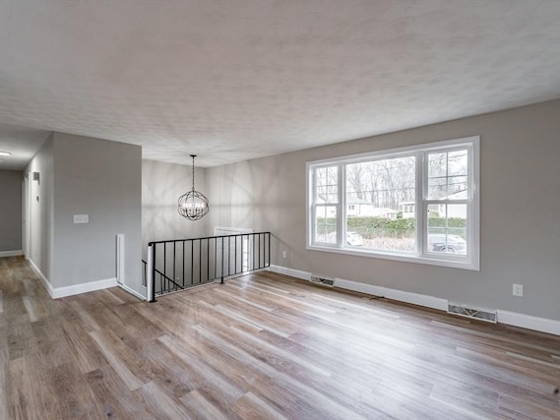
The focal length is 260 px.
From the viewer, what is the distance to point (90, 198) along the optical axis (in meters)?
4.22

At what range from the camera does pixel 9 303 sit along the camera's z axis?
3660mm

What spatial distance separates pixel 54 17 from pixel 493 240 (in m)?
4.40

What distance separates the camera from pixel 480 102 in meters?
2.84

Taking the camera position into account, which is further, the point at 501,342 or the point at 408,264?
the point at 408,264

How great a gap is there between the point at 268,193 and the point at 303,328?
10.6ft

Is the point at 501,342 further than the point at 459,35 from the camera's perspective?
Yes

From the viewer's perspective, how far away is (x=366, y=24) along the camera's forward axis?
164 cm

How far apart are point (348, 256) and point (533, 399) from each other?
266cm

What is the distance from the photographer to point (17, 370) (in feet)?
7.14

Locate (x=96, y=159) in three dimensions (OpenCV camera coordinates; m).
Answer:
(-2.98, -0.82, 4.29)

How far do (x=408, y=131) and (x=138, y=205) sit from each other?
182 inches

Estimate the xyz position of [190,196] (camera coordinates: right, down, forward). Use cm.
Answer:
(-240, -37, 707)

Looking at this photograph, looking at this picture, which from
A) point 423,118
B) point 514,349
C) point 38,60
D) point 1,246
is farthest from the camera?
point 1,246

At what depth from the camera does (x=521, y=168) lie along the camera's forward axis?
9.69 ft

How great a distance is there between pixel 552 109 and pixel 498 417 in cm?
301

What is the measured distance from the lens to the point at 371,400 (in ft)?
6.07

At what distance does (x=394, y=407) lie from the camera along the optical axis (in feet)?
5.87

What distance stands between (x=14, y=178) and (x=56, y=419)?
8687 mm

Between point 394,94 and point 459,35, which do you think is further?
point 394,94

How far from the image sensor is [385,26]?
1662mm

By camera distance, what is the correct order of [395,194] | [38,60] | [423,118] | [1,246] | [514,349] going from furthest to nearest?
1. [1,246]
2. [395,194]
3. [423,118]
4. [514,349]
5. [38,60]

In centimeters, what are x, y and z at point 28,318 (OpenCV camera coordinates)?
(-305, 131, 320)
